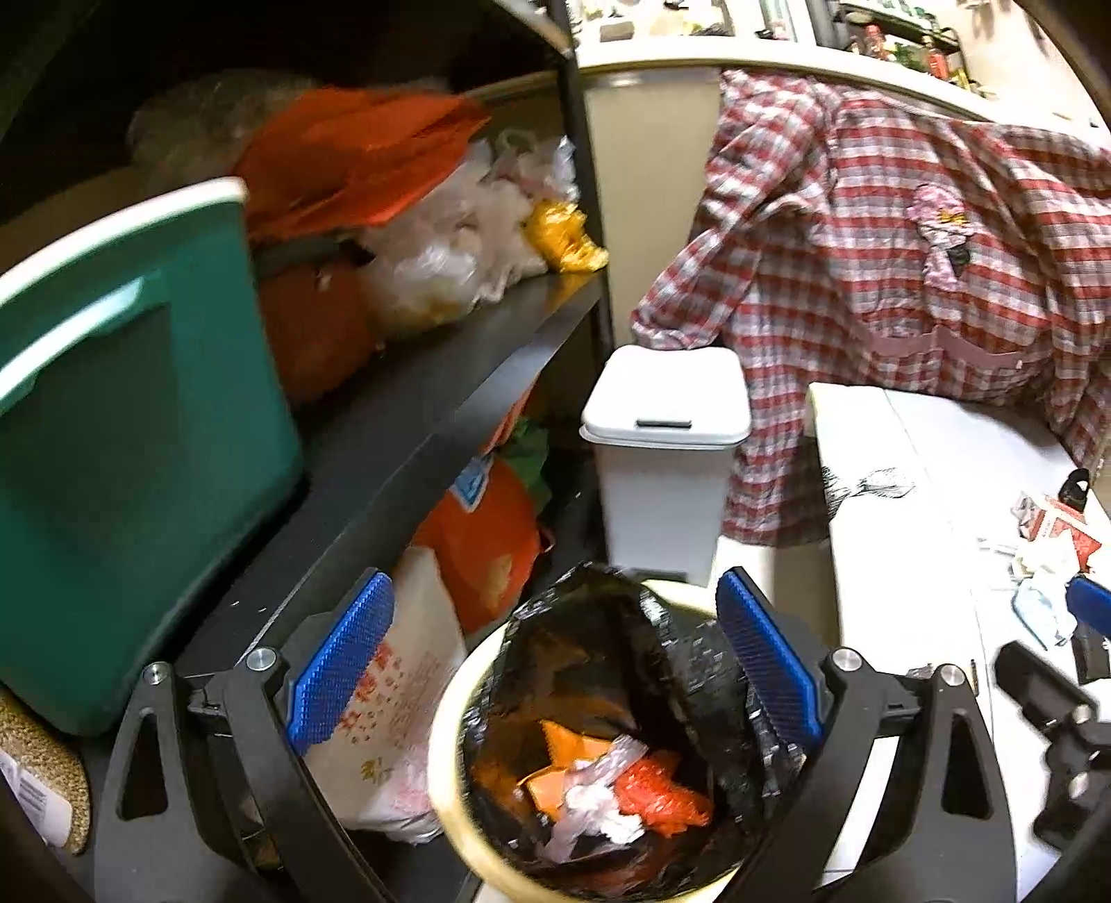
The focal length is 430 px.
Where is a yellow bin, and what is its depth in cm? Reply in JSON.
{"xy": [476, 672], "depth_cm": 29.2}
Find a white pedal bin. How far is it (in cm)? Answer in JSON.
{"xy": [665, 418], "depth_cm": 45.2}
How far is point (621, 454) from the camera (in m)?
0.50
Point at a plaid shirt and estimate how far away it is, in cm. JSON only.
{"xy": [873, 239], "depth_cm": 43.4}
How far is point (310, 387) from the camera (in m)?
0.29
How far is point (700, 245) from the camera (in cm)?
51.5
